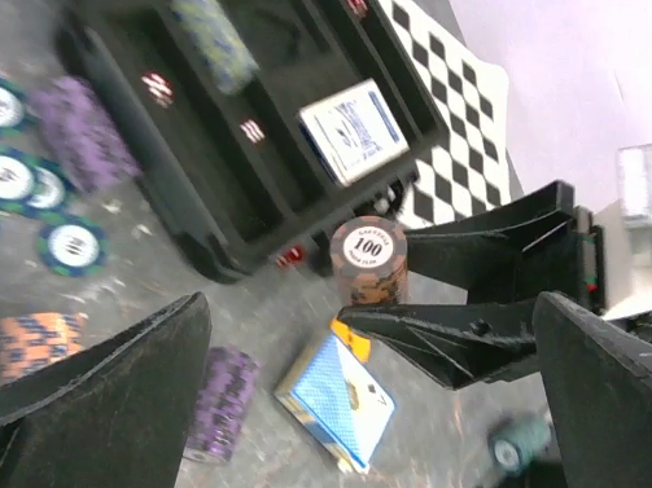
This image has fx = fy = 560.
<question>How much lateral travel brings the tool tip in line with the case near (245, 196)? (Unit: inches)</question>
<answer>left by 3.7 inches</answer>
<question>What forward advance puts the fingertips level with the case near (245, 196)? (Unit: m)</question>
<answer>~0.204 meters</answer>
